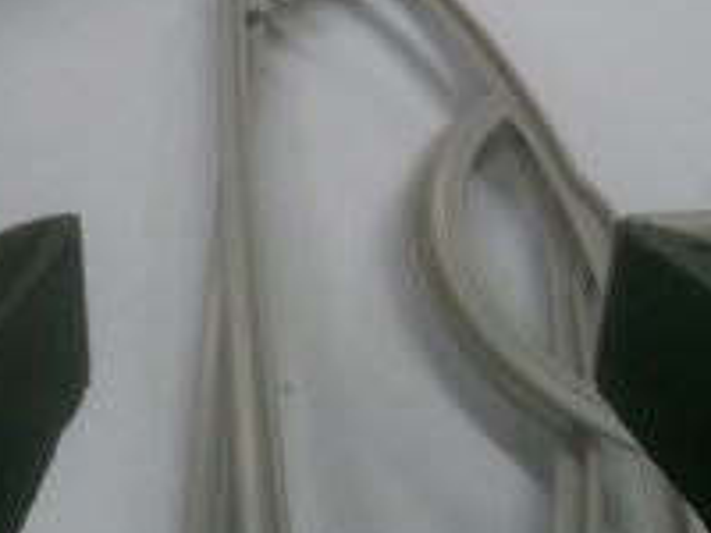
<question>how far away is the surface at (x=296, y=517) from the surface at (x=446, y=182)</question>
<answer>4.1 in.</answer>
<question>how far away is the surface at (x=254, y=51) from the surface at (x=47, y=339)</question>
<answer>8.3 in.</answer>
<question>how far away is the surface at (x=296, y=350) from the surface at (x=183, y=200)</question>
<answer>2.6 in.</answer>
